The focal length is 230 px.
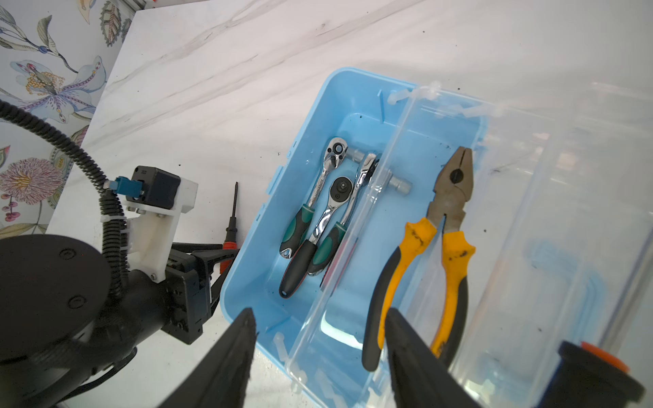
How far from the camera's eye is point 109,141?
466mm

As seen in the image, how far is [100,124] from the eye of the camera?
49.1cm

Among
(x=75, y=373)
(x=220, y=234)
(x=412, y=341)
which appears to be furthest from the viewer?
(x=220, y=234)

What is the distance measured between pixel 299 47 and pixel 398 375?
396 millimetres

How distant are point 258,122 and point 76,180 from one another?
1.429 ft

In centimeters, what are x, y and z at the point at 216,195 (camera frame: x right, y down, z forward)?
(-15.3, 0.3, 34.7)

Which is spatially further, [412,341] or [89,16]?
[89,16]

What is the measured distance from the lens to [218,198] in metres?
0.34

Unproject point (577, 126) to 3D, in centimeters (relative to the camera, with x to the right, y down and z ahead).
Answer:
(25.5, -6.0, 22.3)

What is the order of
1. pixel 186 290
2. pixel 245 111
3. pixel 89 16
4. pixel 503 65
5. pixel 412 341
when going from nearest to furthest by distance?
pixel 412 341, pixel 186 290, pixel 503 65, pixel 245 111, pixel 89 16

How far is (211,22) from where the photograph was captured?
1.465ft

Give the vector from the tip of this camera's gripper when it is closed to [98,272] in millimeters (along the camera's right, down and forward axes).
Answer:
(-125, -8, 36)

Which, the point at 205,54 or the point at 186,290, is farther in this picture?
the point at 205,54

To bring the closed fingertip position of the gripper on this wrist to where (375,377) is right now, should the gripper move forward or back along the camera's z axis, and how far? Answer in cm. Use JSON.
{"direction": "forward", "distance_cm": 7.5}

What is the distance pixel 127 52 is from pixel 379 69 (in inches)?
22.83

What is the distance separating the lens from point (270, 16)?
1.300 ft

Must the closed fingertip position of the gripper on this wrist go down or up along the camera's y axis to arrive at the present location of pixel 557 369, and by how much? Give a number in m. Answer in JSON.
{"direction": "down", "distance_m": 0.027}

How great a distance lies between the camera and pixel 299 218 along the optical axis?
272 mm

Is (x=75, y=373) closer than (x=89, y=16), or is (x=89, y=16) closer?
(x=75, y=373)

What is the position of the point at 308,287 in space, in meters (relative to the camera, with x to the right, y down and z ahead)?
(-0.011, 0.105, 0.270)

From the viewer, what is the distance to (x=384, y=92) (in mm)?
237

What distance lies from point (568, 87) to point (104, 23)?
0.87 meters

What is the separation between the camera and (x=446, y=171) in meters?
0.17

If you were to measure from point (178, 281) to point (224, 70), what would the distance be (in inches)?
13.57

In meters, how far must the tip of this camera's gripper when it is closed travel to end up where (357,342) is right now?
0.18

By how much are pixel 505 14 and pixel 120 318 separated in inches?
18.91

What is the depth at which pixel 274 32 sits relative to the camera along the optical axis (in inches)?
15.16
